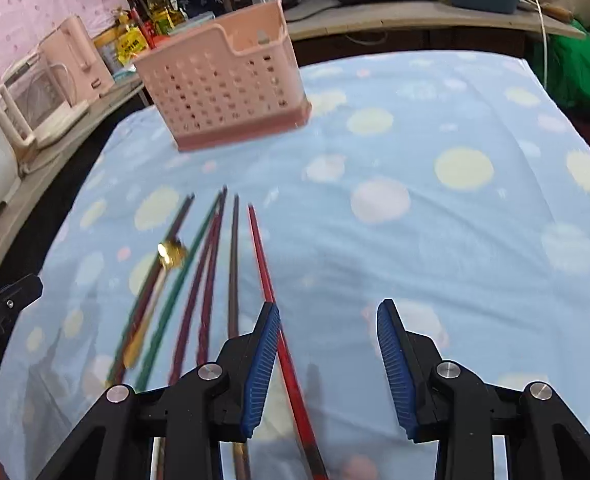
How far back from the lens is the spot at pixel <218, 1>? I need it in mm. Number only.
1011
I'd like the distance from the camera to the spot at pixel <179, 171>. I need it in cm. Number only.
36.9
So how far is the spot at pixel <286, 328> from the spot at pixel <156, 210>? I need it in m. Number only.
0.218
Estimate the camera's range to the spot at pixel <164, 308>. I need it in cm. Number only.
24.0
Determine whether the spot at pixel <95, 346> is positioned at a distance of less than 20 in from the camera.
yes
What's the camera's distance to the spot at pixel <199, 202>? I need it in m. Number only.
0.313
